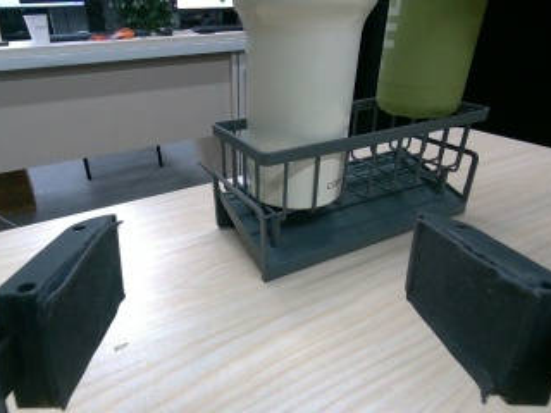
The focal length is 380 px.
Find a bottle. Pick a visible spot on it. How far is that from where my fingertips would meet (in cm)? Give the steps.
Where the fingertips would meet: at (267, 231), depth ~ 11.4 cm
Bottle: at (433, 26), depth ~ 28.4 cm
Ahead = object depth - fingertip depth = 28.4 - 11.4 = 17.0 cm
Right of the fingertips ~ 14.1 cm
Down from the fingertips ~ -14.6 cm
Distance = sqrt(ahead**2 + right**2 + down**2) = sqrt(17.0**2 + 14.1**2 + (-14.6)**2) = 26.5 cm
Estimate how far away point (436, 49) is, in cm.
29.0
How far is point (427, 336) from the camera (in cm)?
23.8
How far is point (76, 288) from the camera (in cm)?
7.4
